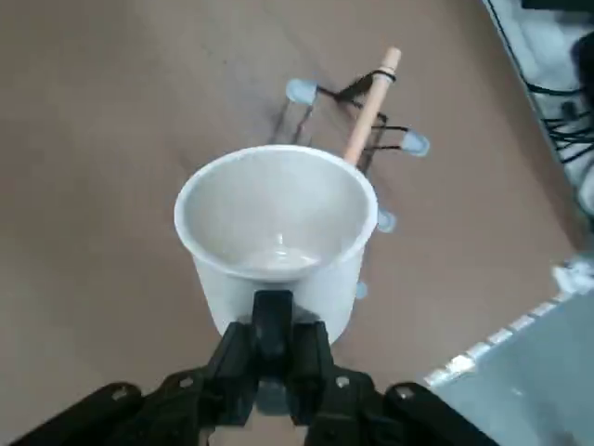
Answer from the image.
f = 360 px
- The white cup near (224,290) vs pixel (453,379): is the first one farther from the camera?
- no
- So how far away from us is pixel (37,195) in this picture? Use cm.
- approx. 44.9 cm
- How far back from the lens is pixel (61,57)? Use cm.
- approx. 41.9 cm
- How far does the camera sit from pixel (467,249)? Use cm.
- approx. 52.2 cm
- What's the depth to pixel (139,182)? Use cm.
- approx. 45.8 cm
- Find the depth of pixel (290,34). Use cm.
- approx. 43.9 cm
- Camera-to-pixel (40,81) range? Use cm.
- approx. 42.3 cm
